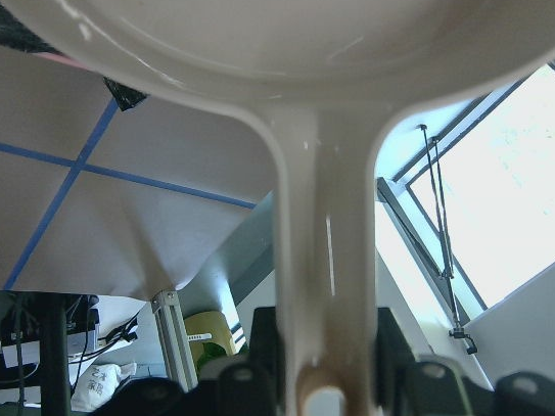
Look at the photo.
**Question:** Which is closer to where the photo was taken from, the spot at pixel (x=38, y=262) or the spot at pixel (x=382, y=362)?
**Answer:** Pretty sure it's the spot at pixel (x=382, y=362).

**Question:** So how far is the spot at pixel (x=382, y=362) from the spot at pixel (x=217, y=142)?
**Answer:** Around 54 cm, point to point.

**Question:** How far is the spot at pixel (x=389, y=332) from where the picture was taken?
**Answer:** Somewhere near 13 cm.

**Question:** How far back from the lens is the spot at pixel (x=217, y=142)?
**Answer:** Estimated at 64 cm.

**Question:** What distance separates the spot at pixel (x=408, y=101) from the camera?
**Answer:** Looks like 14 cm.

